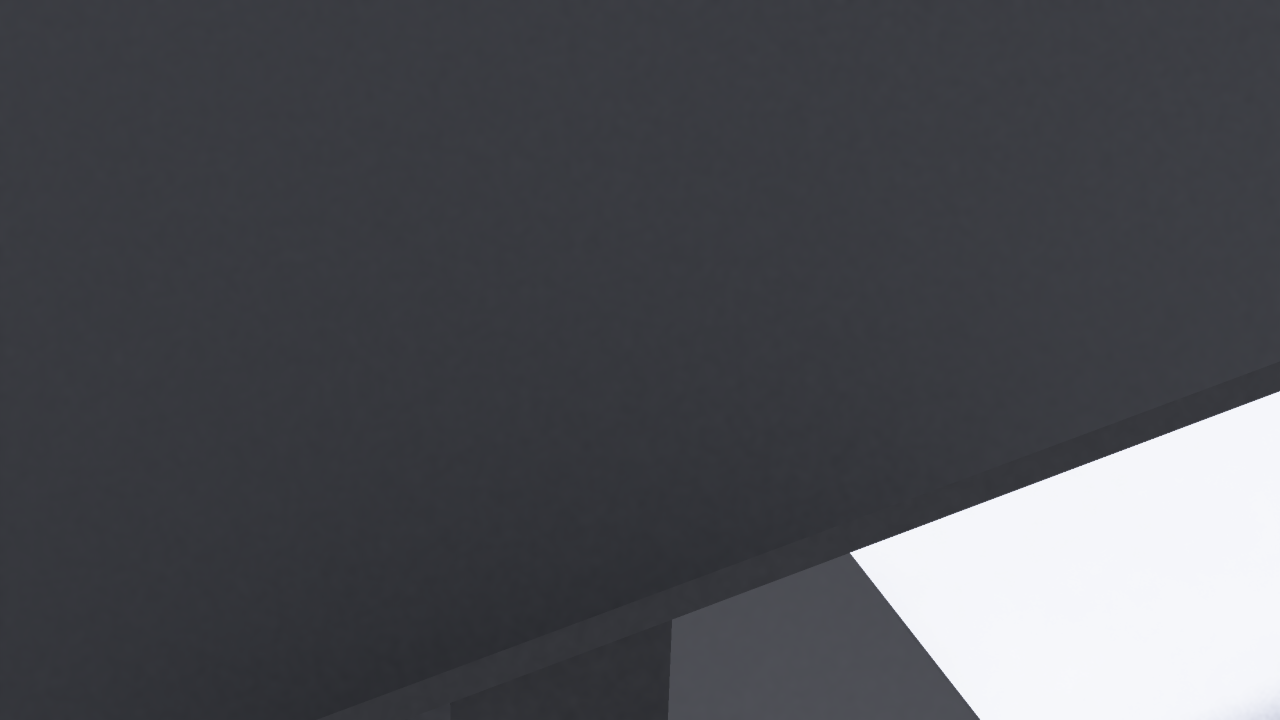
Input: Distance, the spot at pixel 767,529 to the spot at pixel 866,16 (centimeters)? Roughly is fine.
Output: Somewhere around 14 centimetres.
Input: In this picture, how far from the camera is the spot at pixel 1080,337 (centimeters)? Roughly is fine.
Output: Roughly 81 centimetres.
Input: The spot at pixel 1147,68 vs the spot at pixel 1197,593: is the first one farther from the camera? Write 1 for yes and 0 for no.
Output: 0
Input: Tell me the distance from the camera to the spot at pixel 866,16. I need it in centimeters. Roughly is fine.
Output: Depth: 71 centimetres.
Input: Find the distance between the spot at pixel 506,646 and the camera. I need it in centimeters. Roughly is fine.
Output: That's 78 centimetres.
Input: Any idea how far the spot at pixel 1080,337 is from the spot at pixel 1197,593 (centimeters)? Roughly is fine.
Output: It's about 15 centimetres.
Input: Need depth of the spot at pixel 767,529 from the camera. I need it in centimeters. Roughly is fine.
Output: The camera is 80 centimetres from the spot at pixel 767,529.
